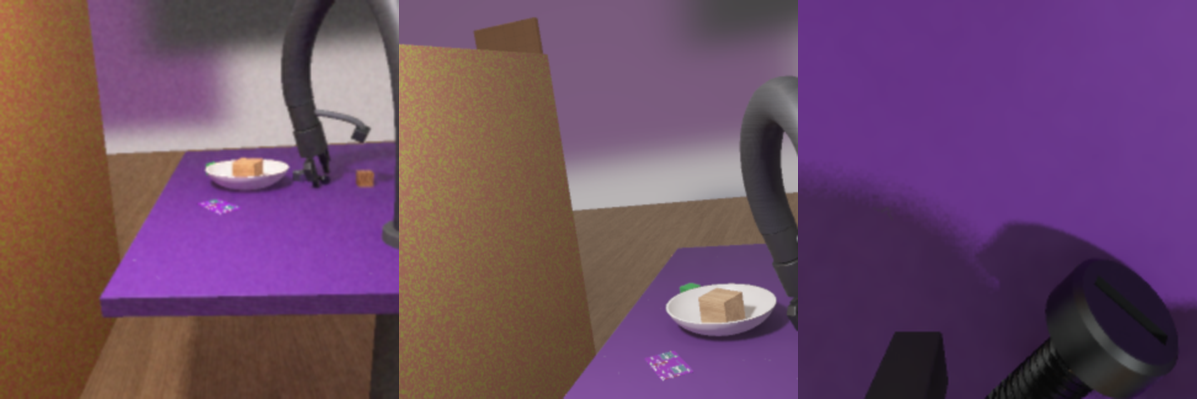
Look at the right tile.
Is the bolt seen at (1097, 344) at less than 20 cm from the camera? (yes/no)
yes
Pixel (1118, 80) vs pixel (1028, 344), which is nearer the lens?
pixel (1118, 80)
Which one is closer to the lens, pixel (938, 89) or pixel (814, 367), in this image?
pixel (938, 89)
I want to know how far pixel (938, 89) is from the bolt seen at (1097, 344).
5.1 cm
